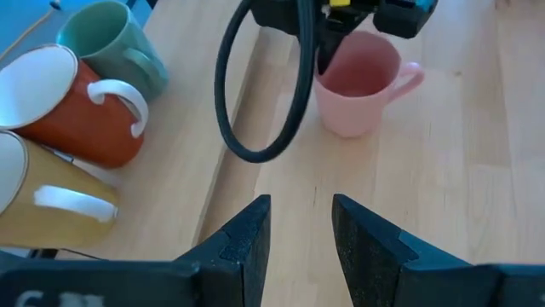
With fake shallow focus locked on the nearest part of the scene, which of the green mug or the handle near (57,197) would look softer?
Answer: The green mug
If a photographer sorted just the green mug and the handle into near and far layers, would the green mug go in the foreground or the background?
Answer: The background
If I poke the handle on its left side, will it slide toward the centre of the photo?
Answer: Yes
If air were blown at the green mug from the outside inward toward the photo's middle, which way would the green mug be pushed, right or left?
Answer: Right
